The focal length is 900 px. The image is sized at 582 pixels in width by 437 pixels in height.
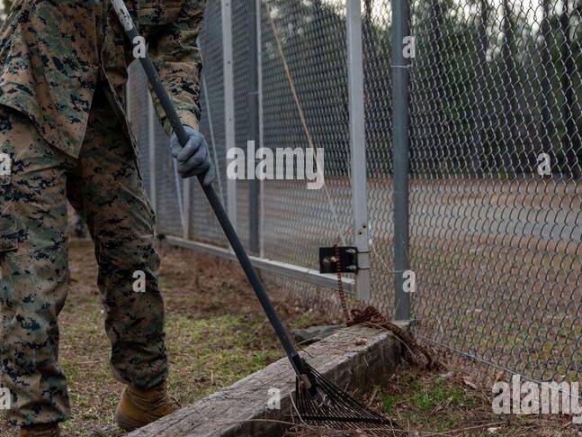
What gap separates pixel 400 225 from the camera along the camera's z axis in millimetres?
4221

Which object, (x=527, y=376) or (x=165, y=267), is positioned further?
(x=165, y=267)

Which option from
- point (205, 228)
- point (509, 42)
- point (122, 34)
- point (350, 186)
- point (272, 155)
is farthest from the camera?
point (205, 228)

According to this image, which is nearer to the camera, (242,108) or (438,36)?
(438,36)

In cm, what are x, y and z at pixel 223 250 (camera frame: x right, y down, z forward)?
(-52, 25, 702)

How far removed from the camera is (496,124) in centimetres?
370

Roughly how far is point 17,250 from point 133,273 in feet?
1.55

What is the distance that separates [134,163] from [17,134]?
0.46m

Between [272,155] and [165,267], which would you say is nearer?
[272,155]

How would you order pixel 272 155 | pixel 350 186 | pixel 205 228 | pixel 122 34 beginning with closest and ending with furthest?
pixel 122 34, pixel 350 186, pixel 272 155, pixel 205 228

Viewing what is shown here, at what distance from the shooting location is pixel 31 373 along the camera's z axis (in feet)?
8.89

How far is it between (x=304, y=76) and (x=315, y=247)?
1025 millimetres

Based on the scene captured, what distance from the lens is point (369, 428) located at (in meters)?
3.06

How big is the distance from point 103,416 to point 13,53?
1547 millimetres

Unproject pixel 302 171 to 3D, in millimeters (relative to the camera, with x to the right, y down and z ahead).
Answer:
(69, -277, 5347)

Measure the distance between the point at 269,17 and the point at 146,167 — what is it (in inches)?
209

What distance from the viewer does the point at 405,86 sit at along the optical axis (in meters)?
4.16

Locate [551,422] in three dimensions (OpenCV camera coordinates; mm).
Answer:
(944, 736, 3300)

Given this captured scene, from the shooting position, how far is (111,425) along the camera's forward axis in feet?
11.4

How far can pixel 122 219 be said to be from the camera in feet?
10.0

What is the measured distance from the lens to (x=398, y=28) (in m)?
4.09

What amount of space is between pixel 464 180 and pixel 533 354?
781mm

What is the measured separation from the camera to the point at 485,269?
3956 millimetres
